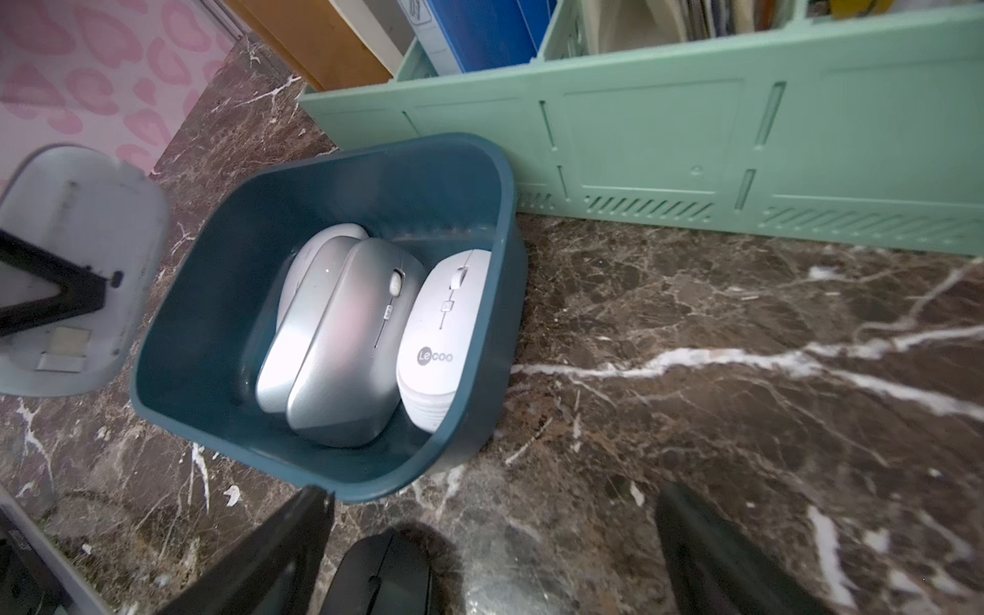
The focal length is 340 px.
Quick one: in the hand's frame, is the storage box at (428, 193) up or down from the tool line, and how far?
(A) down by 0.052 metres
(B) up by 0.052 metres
B
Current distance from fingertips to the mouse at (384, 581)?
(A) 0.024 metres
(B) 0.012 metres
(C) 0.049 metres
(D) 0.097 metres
D
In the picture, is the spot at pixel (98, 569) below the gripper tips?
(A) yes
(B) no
A
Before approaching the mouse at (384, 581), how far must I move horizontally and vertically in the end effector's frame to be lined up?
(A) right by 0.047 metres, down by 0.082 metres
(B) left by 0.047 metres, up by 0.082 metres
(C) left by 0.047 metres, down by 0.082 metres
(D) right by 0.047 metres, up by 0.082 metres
C
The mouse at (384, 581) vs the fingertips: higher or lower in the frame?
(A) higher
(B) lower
B
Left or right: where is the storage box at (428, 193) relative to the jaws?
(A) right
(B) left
B
